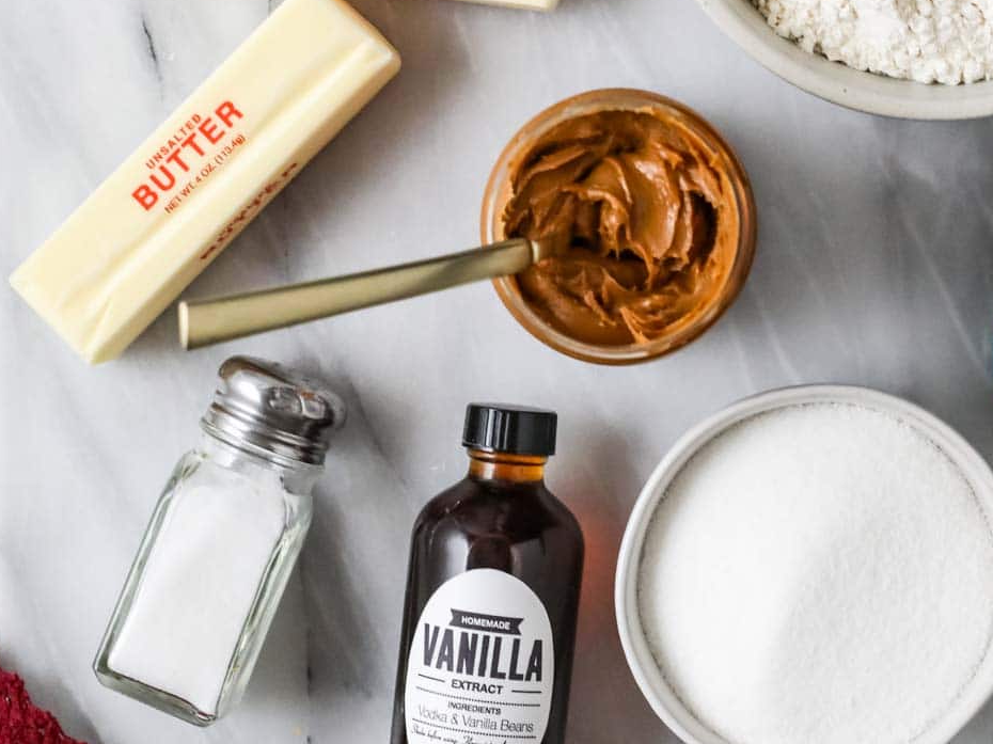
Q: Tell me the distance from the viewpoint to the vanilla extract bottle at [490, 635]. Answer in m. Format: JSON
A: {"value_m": 0.541}
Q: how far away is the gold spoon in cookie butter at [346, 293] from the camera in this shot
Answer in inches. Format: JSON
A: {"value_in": 17.7}
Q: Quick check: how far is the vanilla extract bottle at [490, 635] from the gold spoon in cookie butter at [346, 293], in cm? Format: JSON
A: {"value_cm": 13.6}
